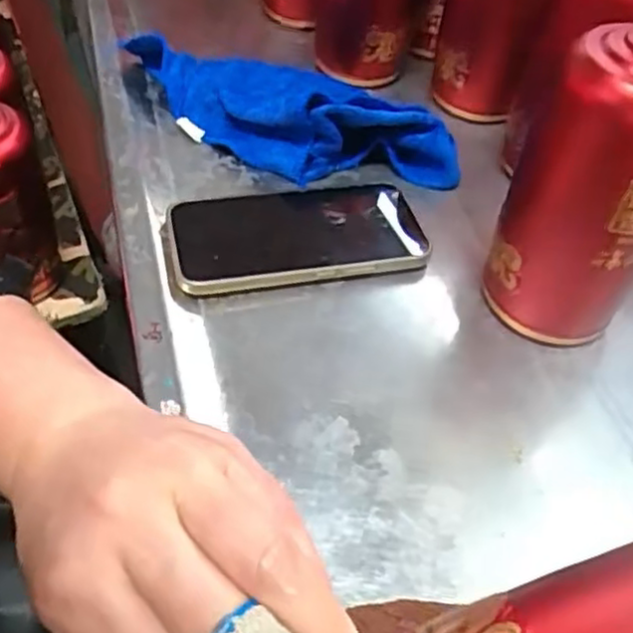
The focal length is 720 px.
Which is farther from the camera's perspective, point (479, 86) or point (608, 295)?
point (479, 86)

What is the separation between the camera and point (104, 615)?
0.199 metres

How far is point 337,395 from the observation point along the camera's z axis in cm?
38.6

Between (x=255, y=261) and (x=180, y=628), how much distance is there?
25.2cm

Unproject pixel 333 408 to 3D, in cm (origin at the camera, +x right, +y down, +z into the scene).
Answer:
(0.9, 4.6, 38.1)

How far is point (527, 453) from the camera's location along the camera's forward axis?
367 mm

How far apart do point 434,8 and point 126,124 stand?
0.265m

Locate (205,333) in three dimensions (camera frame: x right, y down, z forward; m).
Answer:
(-0.063, 0.009, 0.407)

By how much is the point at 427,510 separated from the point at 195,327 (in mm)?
158

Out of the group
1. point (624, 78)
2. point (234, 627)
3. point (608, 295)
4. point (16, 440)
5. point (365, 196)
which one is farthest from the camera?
point (365, 196)

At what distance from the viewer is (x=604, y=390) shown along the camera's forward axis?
0.414 meters

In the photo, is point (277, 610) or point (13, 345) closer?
point (277, 610)

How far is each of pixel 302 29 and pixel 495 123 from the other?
0.196m

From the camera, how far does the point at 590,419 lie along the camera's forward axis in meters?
0.393

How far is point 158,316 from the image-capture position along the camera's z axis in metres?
0.402

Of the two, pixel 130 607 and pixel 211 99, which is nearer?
pixel 130 607

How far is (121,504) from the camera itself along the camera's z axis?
208 mm

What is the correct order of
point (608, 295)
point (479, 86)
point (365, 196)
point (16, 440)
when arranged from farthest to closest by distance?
1. point (479, 86)
2. point (365, 196)
3. point (608, 295)
4. point (16, 440)

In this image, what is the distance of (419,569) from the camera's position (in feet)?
1.095

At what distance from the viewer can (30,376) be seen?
281 mm

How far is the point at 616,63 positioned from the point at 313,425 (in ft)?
0.739

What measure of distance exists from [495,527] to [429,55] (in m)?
0.420

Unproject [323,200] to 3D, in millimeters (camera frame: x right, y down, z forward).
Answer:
(5, -77, 472)
